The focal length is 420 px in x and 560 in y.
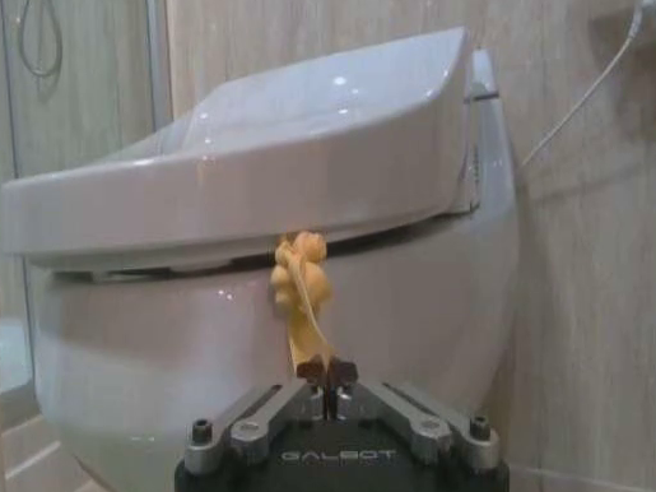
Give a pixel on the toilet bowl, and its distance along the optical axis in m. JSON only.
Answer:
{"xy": [192, 351], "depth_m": 0.235}

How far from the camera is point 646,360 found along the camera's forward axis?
2.164 ft

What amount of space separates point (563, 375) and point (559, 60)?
16.48 inches

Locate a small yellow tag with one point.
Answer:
(298, 292)

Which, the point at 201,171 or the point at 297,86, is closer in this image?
the point at 201,171

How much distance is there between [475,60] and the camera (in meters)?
0.65

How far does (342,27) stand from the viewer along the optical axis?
896mm

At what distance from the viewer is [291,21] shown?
93.5 centimetres

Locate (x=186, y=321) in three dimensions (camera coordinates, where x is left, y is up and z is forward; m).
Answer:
(0.082, -0.033, 0.236)

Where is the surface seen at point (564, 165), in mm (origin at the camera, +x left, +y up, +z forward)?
(-425, 109, 758)

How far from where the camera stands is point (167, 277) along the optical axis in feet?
0.80

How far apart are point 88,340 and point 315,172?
16.1 centimetres

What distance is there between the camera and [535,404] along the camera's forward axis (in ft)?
2.47

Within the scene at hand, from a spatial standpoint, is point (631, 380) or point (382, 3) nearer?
point (631, 380)

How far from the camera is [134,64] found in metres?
1.03

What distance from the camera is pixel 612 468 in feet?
2.23

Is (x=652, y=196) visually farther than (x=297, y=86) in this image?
Yes

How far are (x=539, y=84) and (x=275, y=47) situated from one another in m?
0.55

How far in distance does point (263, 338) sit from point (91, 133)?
0.89 metres
